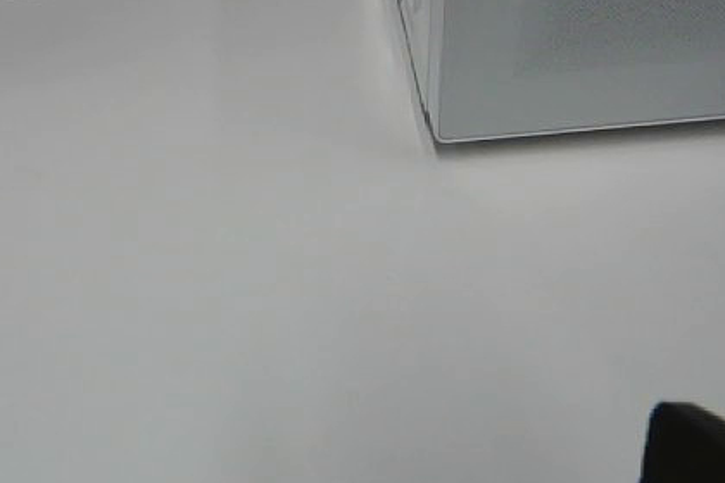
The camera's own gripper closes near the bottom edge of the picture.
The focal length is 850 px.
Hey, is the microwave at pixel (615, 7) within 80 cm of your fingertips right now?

yes

